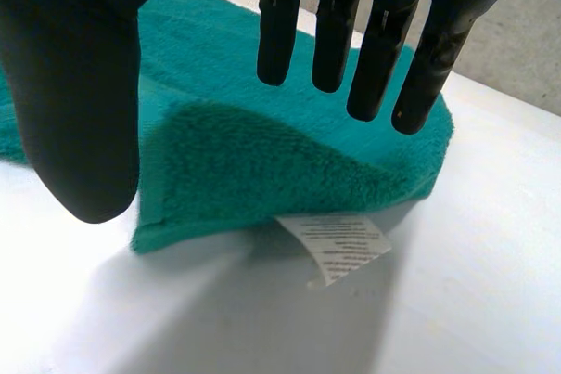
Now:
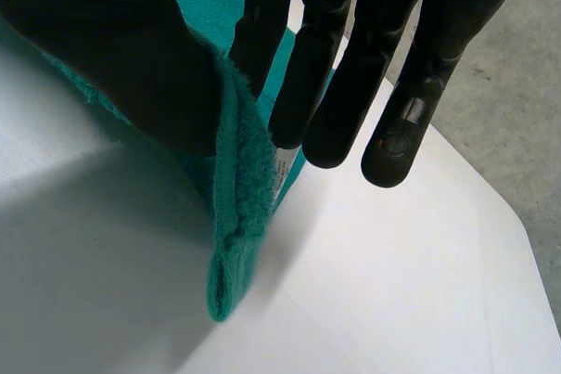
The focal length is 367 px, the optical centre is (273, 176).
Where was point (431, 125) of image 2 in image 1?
[558, 116]
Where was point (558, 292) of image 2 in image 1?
out of view
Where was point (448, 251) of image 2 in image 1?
out of view
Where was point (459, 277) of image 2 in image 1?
out of view
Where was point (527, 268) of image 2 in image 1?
out of view
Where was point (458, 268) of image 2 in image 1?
out of view
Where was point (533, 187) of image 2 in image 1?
out of view
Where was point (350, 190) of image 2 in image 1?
[520, 223]
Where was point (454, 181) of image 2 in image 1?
out of view
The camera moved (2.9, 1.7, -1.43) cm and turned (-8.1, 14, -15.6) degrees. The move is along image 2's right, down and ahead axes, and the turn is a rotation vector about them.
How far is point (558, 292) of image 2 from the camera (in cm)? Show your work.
Same point in image 1: out of view, so can't triangulate
Depth ≈ 65.1 cm
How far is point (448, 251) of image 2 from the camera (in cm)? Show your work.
Same point in image 1: out of view, so can't triangulate
Depth ≈ 32.4 cm
